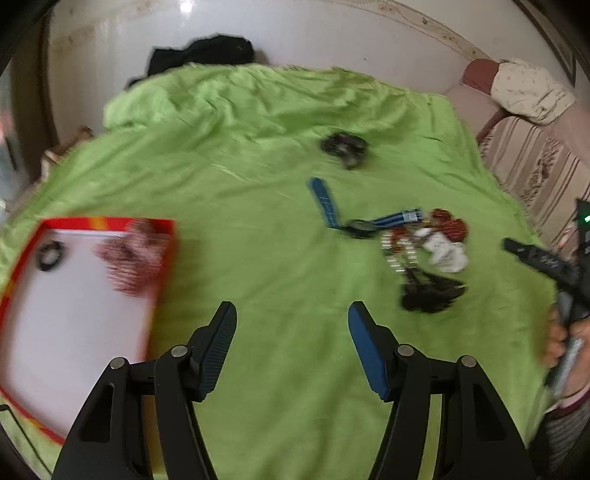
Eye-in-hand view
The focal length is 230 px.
Measure how far the checked red scrunchie at (129,255) and the red-rimmed tray at (107,223) are from each other. Answer in centimetres. -> approx 8.8 cm
Estimate the camera's range to the spot at pixel (140,141). Answer in centimetres. -> The camera is 36.5 cm from the spot at pixel (140,141).
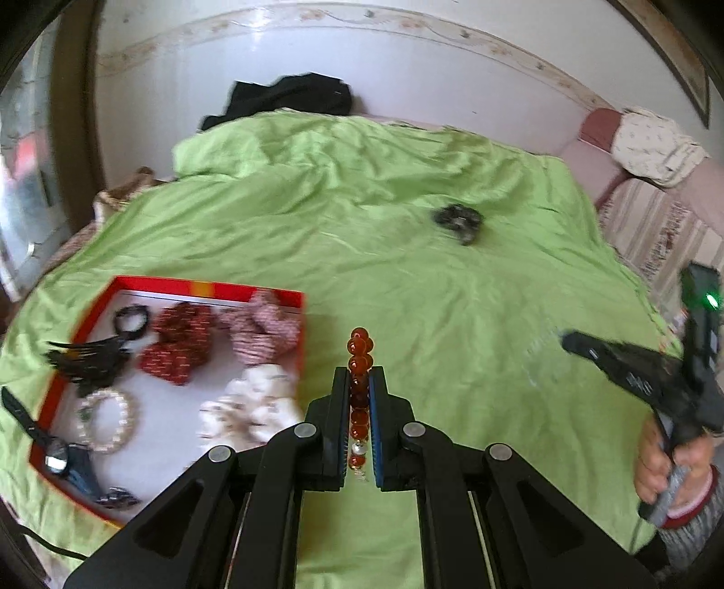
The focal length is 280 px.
Measure how far the spot at pixel (156,414) and the spot at pixel (555,364) are from each other. Answer in centimetres. -> approx 46.0 cm
Estimate the camera's range to the spot at pixel (555,364). Answer in centimetres. -> The camera is 30.2 cm from the spot at pixel (555,364).
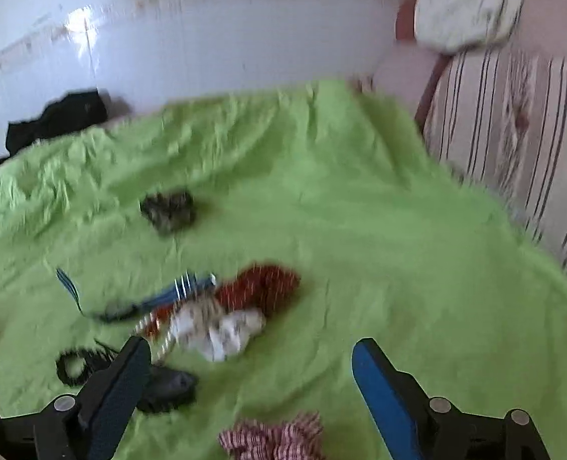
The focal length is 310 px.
Measure how far the spot at pixel (294,340) and the spot at pixel (19,224) are from each other. Answer in centimetres. -> approx 63.1 cm
Estimate the camera's range to the spot at pixel (321,303). Answer in centimetres. -> The camera is 33.1 cm from the spot at pixel (321,303).
